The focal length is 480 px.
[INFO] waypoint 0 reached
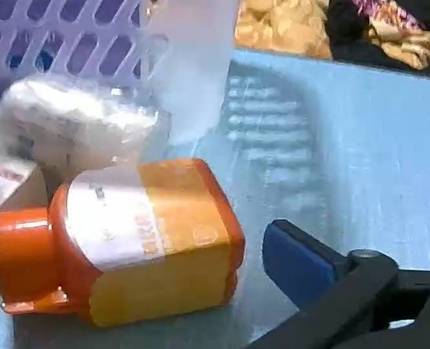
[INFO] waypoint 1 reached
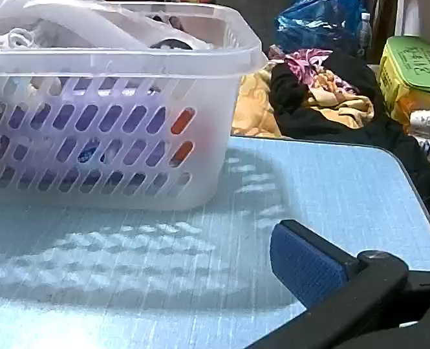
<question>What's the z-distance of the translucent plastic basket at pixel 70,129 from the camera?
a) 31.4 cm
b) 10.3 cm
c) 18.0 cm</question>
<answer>a</answer>
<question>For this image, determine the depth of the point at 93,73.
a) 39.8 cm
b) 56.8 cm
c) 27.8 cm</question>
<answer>c</answer>
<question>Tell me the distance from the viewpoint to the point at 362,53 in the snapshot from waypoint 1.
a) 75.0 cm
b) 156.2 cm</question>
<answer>b</answer>
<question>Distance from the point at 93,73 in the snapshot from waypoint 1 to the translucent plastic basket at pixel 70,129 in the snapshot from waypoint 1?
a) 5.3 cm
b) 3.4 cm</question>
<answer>a</answer>
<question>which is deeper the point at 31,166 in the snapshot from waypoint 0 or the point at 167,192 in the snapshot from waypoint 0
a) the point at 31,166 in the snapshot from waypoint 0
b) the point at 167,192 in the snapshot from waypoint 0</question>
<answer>a</answer>
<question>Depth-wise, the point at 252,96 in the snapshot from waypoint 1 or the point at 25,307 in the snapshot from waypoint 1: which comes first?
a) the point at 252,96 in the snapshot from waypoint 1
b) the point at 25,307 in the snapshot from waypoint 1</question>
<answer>b</answer>
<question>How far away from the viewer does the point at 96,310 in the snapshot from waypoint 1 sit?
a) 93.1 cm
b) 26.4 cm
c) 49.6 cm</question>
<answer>b</answer>
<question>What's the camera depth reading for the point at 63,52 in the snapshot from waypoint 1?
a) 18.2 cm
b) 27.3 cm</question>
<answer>b</answer>
